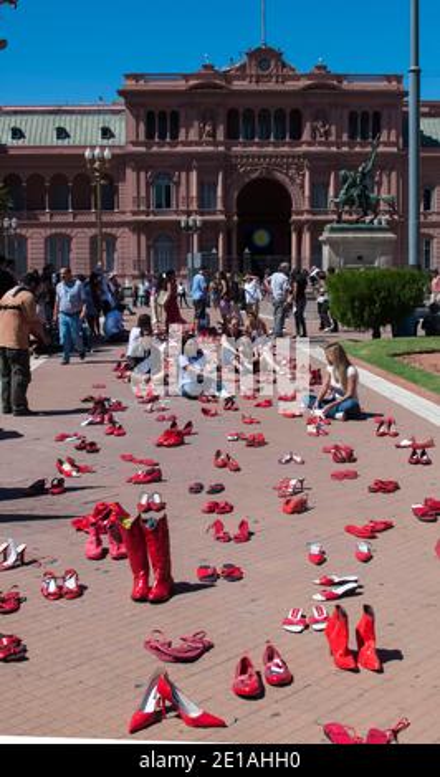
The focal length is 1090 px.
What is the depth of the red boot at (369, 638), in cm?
561.3
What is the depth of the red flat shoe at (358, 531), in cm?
791.4
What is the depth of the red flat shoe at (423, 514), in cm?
836.7
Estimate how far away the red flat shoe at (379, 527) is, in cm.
804.7
